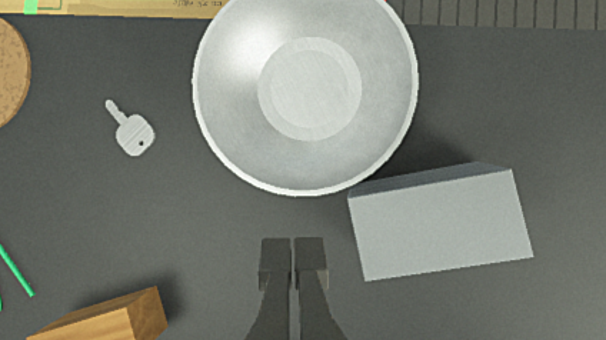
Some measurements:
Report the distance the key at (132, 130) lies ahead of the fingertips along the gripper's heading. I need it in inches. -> 6.5in
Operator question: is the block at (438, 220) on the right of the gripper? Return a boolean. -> True
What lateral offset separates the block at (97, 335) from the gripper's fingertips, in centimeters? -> 11.7cm to the left
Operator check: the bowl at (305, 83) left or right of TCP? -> Right
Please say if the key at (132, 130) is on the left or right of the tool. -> Left
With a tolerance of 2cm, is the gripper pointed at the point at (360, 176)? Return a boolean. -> False
